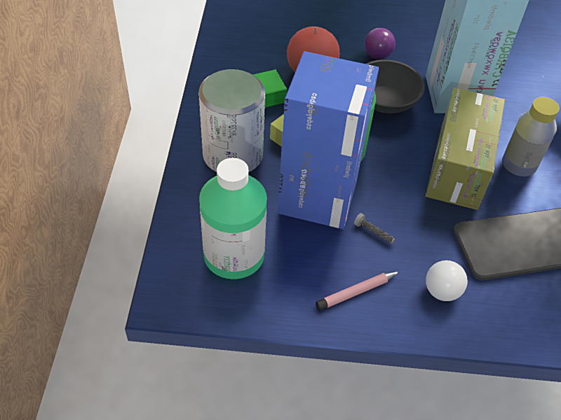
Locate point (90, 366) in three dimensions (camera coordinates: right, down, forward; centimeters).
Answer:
(-36.1, 29.7, 134.3)

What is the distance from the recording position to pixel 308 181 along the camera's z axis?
0.77 metres

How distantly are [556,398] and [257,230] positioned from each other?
35.29 inches

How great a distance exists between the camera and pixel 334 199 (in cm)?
77.8

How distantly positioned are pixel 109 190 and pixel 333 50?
2.741 ft

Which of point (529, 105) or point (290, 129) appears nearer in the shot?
point (290, 129)

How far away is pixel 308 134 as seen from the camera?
2.330 ft

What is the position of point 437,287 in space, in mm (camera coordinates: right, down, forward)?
(163, 80, 735)

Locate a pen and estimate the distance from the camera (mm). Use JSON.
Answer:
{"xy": [353, 290], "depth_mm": 752}

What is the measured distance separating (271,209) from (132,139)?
3.158ft

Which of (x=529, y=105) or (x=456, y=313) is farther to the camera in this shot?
(x=529, y=105)

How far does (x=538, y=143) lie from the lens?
0.83 m

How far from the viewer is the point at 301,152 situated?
28.86 inches

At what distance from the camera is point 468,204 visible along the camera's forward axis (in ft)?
2.75

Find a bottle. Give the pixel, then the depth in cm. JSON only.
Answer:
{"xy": [531, 137], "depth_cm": 82.6}

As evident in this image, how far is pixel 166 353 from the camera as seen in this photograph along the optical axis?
136.6 cm

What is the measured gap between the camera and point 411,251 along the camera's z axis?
31.46 inches

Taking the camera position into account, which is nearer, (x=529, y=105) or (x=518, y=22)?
(x=518, y=22)

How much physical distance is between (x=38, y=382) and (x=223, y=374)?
1.097ft
